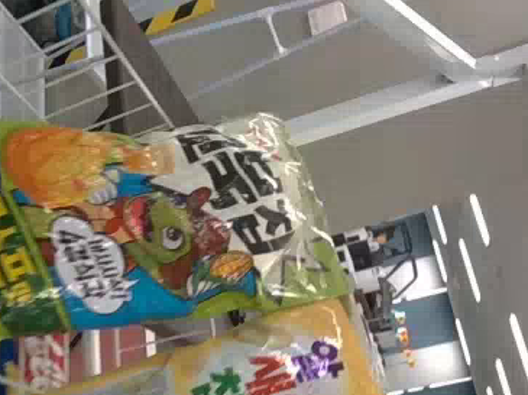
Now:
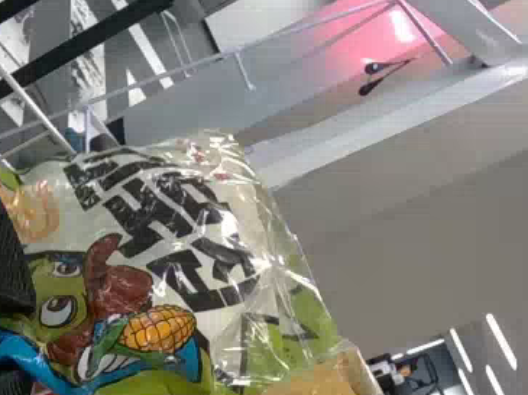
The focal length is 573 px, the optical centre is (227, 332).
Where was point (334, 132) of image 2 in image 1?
[346, 115]
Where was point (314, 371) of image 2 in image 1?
[321, 289]
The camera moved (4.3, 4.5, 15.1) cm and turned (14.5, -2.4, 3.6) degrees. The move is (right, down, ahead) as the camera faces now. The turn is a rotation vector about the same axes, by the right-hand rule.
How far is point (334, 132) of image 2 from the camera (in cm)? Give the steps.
Same point in image 1: (346, 115)
Lens distortion: small
Corrected for the turn = (346, 115) rotated by (-14.5, 2.4, -3.6) degrees = (354, 261)
Parallax in y = 261 − 132 = 129 px
Pixels from centre = 261 − 332 = -71 px
Depth = (focal length × move down − pixels from centre × move ahead) / parallax = (573 × 4.5 − (-71) × 15.1) / 129 = (2578.5 − (-1072.1)) / 129 = 3650.6 / 129 = 28.3 cm
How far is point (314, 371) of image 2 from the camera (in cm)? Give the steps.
Same point in image 1: (321, 289)
Lens distortion: small
Corrected for the turn = (321, 289) rotated by (-14.5, 2.4, -3.6) degrees = (349, 429)
Parallax in y = 429 − 371 = 58 px
Pixels from centre = 429 − 332 = 97 px
Depth = (focal length × move down − pixels from centre × move ahead) / parallax = (573 × 4.5 − 97 × 15.1) / 58 = (2578.5 − 1464.7) / 58 = 1113.8 / 58 = 19.2 cm
